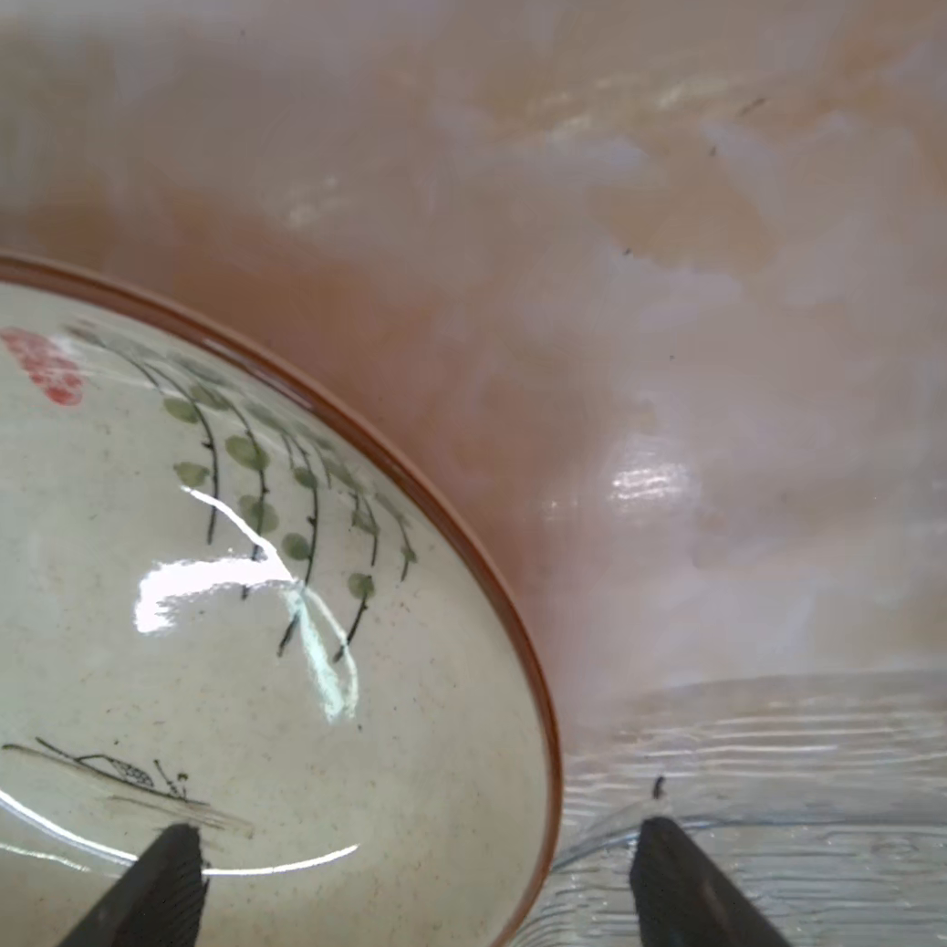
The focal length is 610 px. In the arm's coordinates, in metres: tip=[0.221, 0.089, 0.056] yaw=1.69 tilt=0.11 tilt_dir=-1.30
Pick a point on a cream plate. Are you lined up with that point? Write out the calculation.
Cream plate: at (8, 587)
Where the gripper would land: (430, 678)
Gap right in the picture: about -0.094 m
Gap up in the picture: about 0.010 m
Picture right, in the arm's axes = (cos(yaw), sin(yaw)) = (cos(1.69), sin(1.69)) = (-0.119, 0.993)
Picture up, in the arm's axes = (-sin(yaw), cos(yaw)) = (-0.993, -0.119)
Move = gap right * picture right + gap up * picture up = -0.094 * (-0.119, 0.993) + 0.010 * (-0.993, -0.119) = (0.001, -0.095) m
Target = tip + move = (0.221, 0.089) + (0.001, -0.095) = (0.222, -0.006) m
Length of the move = sqrt(0.001^2 + (-0.095)^2) = 0.095 m
Lined up (within 0.02 m)? 0.095 >= 0.02, so no
